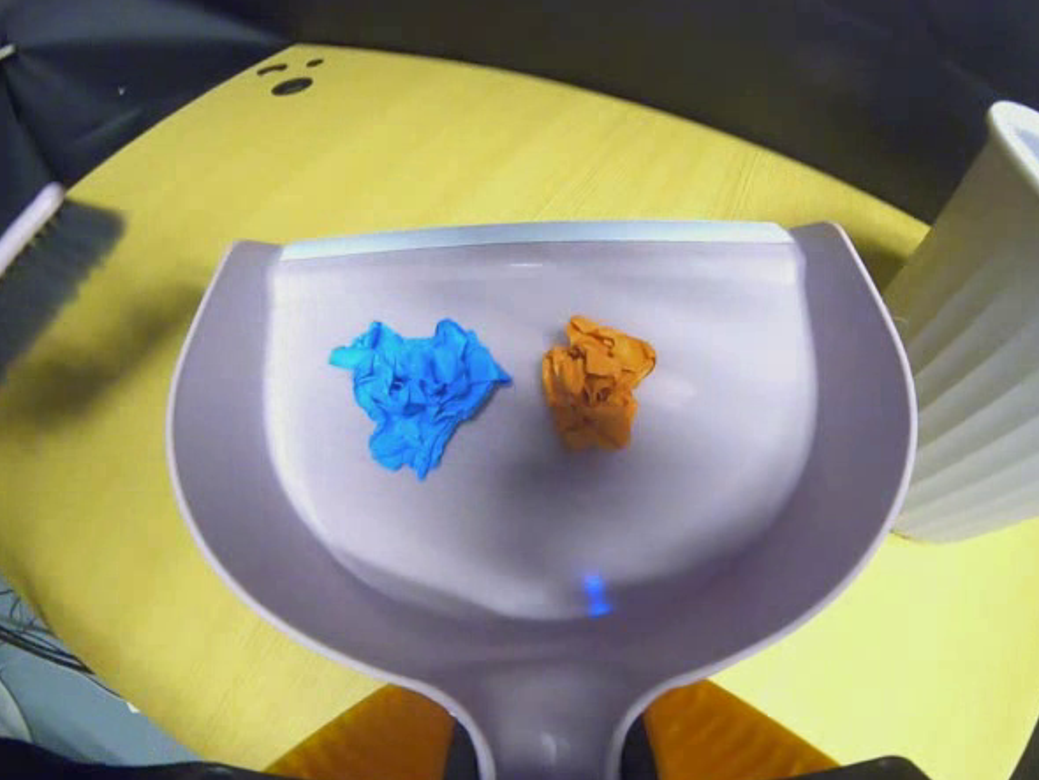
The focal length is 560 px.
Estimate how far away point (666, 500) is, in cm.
15.0
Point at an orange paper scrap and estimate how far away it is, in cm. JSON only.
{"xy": [596, 379], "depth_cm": 16.1}
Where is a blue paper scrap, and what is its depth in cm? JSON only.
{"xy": [416, 390], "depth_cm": 16.2}
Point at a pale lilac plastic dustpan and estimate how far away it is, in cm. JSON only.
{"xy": [543, 463], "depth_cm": 15.6}
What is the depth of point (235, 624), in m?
0.184
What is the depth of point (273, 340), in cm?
16.8
